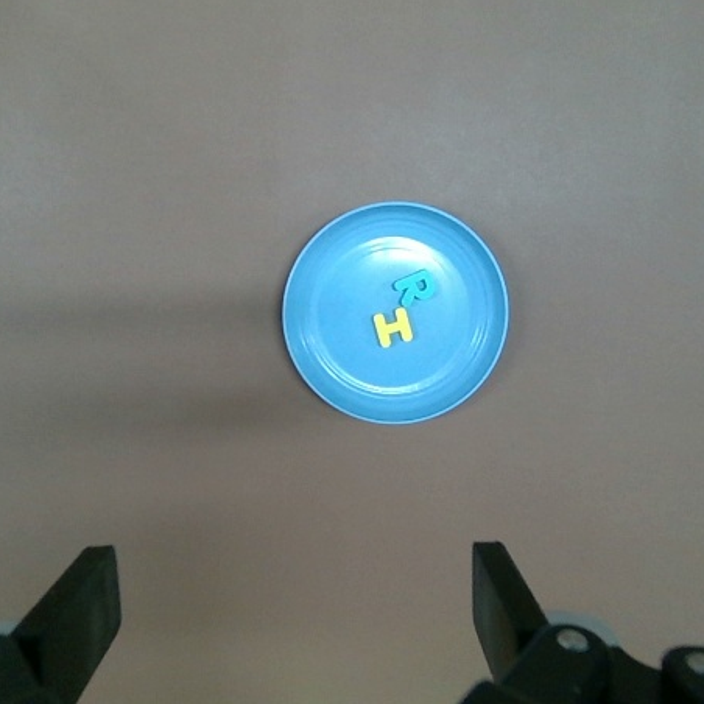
**How far is the blue plate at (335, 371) from my fingertips?**
0.390 meters

